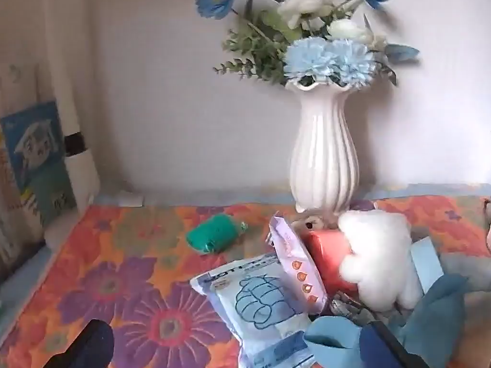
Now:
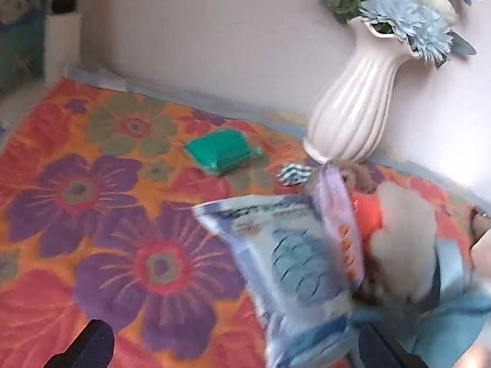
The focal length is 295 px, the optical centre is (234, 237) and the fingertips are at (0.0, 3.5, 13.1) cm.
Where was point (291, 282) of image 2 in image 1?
[248, 314]
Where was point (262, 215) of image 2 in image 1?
[236, 272]
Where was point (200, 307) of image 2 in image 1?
[198, 352]
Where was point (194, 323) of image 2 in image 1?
[192, 363]
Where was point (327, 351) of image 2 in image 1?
[298, 367]
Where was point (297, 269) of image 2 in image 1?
[255, 303]
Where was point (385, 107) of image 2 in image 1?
[346, 147]
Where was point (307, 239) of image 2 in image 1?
[267, 279]
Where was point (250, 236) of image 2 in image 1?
[220, 289]
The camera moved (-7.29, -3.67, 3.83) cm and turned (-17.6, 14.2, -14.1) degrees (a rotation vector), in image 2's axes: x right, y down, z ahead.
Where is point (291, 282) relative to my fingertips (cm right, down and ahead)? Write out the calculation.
Same point in image 1: (248, 314)
Lens distortion: small
Without the rotation = (248, 314) rotated by (17.6, -14.2, 14.1) degrees = (167, 215)
Parallax in x = 167 - 291 = -124 px
Pixels from centre = 167 - 234 = -67 px
Depth = (focal length * move right - pixels from centre * move ahead) / parallax = (295 * (-7.29) - (-67) * 3.83) / (-124) = (-2150.55 - (-256.61)) / (-124) = -1893.94 / (-124) = 15.3 cm
Right of the camera = (x - centre x) * depth / focal length = (291 - 234) * 15.3 / 295 = 3.0 cm
Down from the camera = (y - centre y) * depth / focal length = (282 - 237) * 15.3 / 295 = 2.3 cm
From the fingertips = (right, down, depth) - fingertips = (3.0, 2.3, 15.3) - (0.0, 3.5, 13.1) = (3.0, -1.2, 2.2) cm
Is that point where the fingertips would close? no
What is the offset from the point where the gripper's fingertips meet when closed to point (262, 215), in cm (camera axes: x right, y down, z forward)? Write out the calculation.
Same point in image 1: (236, 272)
Lens distortion: small
Without the rotation = (236, 272) rotated by (17.6, -14.2, 14.1) degrees = (164, 171)
Parallax in x = 164 - 262 = -98 px
Pixels from centre = 164 - 234 = -70 px
Depth = (focal length * move right - pixels from centre * move ahead) / parallax = (295 * (-7.29) - (-70) * 3.83) / (-98) = (-2150.55 - (-268.1)) / (-98) = -1882.45 / (-98) = 19.2 cm
Right of the camera = (x - centre x) * depth / focal length = (262 - 234) * 19.2 / 295 = 1.8 cm
Down from the camera = (y - centre y) * depth / focal length = (215 - 237) * 19.2 / 295 = -1.4 cm
From the fingertips = (right, down, depth) - fingertips = (1.8, -1.4, 19.2) - (0.0, 3.5, 13.1) = (1.8, -4.9, 6.1) cm
Is that point where the fingertips would close? no
